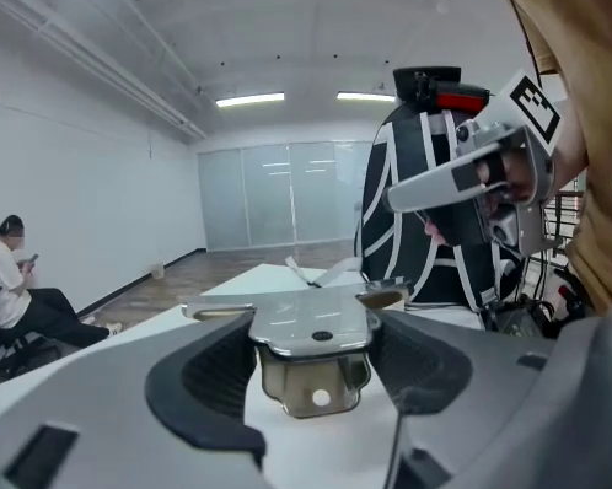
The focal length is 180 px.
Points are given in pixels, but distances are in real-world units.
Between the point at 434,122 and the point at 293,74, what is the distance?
14.307ft

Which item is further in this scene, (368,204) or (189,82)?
(189,82)

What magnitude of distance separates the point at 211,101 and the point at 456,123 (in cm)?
404.9

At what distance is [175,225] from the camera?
10.875 ft

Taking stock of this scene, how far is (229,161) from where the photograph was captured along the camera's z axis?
389.4 centimetres

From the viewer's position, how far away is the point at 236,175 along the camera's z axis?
396.1 centimetres

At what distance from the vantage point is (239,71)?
8.817 feet

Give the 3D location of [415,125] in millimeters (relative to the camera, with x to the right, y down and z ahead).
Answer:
(192, -204, 254)

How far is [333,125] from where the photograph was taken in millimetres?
3868

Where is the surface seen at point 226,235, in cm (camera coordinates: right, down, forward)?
(-186.9, -19.7, 419.5)

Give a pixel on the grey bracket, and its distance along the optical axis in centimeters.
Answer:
(313, 331), 7.7 centimeters

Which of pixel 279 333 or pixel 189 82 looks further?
pixel 189 82

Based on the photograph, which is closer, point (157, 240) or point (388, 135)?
point (388, 135)

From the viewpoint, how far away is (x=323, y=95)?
12.106 ft

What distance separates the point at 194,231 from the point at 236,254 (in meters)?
1.239

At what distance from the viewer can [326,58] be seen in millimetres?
2573

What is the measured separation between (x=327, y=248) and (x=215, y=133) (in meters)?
3.802

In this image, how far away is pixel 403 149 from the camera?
0.275 m
